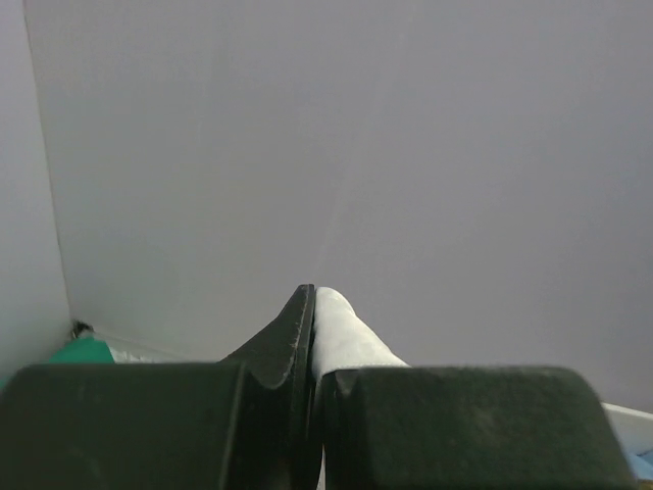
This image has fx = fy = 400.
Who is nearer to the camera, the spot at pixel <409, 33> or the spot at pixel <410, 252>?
the spot at pixel <409, 33>
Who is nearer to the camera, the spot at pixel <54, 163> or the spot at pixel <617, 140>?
the spot at pixel <617, 140>
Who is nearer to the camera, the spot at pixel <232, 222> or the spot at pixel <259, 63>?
the spot at pixel <259, 63>
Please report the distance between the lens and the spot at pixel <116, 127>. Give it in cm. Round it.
49 cm
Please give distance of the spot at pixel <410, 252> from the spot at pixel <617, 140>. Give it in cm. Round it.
26 cm
